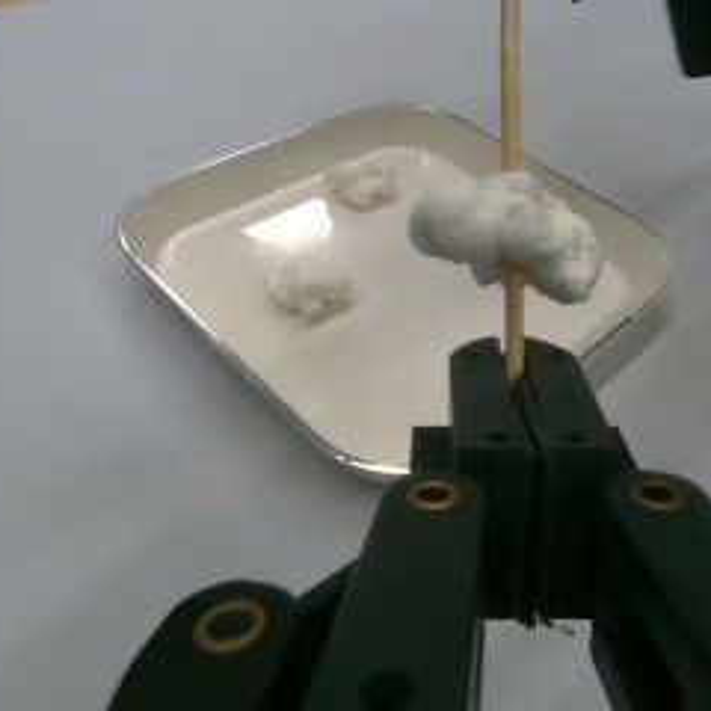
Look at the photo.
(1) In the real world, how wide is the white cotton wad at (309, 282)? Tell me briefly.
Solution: Something like 2.5 centimetres.
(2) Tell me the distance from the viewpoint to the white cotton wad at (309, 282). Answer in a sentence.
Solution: That's 20.2 centimetres.
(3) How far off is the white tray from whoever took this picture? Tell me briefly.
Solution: Approximately 20.0 centimetres.
